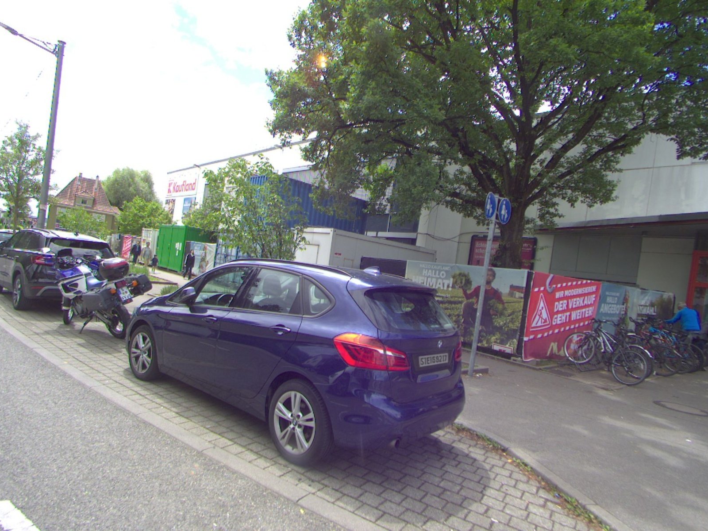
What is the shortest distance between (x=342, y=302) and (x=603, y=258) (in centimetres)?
2069

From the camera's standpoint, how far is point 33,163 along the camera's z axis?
17790mm

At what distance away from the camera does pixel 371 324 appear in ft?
10.8

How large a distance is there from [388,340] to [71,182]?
91.0 m

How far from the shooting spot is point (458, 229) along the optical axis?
2628 cm

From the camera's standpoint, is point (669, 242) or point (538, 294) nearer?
point (538, 294)

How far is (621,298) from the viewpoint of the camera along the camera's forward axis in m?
13.1

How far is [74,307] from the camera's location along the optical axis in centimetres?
772

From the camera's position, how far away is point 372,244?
17.1 meters

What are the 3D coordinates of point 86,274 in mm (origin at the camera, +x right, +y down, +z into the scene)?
(-4528, 142, 7177)

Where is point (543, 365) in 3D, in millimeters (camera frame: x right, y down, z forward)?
(4270, 2182, 10062)

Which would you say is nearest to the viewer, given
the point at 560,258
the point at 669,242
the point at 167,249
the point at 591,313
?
the point at 591,313

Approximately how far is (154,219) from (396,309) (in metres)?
39.6

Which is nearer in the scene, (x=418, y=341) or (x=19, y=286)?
(x=418, y=341)

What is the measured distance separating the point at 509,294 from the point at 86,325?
29.1ft

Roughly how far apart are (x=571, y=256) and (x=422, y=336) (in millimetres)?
20825

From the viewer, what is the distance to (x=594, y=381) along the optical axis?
8.93 m

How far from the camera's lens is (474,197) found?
17996 millimetres

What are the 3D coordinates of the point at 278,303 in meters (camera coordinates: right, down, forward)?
(-0.77, 0.37, 4.38)

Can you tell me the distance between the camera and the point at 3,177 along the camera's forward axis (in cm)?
1764

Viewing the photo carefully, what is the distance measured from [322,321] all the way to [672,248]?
20344mm

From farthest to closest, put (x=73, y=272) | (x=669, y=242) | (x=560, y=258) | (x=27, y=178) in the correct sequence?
(x=560, y=258)
(x=669, y=242)
(x=27, y=178)
(x=73, y=272)

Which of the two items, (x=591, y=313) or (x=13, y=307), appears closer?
(x=13, y=307)
